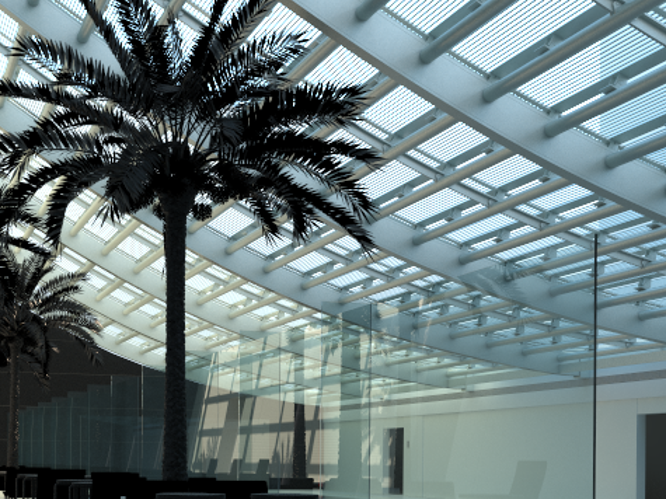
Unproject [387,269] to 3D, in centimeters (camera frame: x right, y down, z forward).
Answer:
(113, 45, 2575)

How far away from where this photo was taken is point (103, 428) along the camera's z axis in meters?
24.9

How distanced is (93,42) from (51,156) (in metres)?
6.09

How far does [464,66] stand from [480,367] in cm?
717

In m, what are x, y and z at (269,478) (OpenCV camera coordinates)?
(-0.74, 2.71, 14.30)

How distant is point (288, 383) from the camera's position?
14249 mm

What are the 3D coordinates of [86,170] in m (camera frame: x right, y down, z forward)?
(-2.80, -0.89, 14.03)

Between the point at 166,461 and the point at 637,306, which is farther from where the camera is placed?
the point at 637,306

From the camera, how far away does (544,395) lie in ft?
28.9

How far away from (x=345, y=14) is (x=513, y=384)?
24.7 ft

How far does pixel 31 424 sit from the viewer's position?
3542 centimetres

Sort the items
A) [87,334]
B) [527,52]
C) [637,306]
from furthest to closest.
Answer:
1. [87,334]
2. [637,306]
3. [527,52]

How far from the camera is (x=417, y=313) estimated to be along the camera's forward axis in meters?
11.0

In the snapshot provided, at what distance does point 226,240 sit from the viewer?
2746cm

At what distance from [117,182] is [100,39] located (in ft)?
27.1

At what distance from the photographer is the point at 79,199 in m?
29.5

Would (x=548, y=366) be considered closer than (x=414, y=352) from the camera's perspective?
Yes

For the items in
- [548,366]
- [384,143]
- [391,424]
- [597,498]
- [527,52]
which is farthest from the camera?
[597,498]

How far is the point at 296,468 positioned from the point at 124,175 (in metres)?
3.78

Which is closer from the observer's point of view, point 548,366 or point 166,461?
point 548,366

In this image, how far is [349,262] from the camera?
25105 mm

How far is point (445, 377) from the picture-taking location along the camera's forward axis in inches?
407

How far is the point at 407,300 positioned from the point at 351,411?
1.32 m
